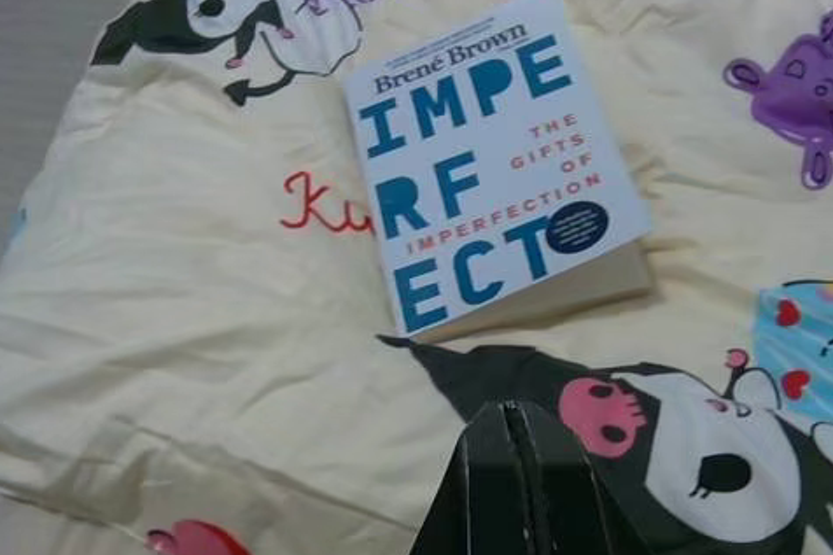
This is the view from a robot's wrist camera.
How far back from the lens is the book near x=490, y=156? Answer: Its depth is about 40.3 centimeters.
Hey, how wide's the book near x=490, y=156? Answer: About 13.9 centimeters, judging by the image.
